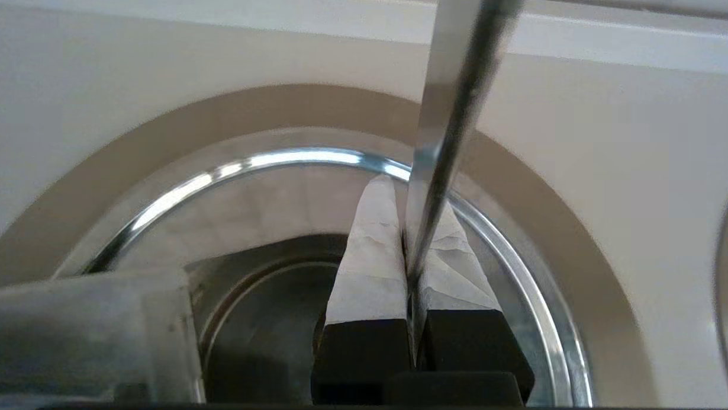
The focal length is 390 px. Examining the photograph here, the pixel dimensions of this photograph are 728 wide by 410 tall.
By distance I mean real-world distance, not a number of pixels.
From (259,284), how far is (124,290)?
5.6 cm

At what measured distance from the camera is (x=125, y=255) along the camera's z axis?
180 mm

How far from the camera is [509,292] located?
0.619ft

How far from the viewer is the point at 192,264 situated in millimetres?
180

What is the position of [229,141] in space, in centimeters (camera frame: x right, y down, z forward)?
(-6.9, -3.3, 19.8)

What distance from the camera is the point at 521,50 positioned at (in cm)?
23.7

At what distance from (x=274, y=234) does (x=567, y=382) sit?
0.15 metres

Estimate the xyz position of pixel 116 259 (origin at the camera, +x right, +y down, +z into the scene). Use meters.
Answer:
(-0.116, 0.026, 0.179)

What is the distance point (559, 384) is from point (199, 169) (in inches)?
7.86

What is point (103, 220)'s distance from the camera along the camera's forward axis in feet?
0.59

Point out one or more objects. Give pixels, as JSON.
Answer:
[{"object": "thin rod handle", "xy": [445, 127]}]

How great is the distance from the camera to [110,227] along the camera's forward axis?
18.0cm

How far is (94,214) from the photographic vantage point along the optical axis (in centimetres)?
18.3

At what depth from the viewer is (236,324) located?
18.0 cm

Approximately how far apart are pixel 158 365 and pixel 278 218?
0.265 ft
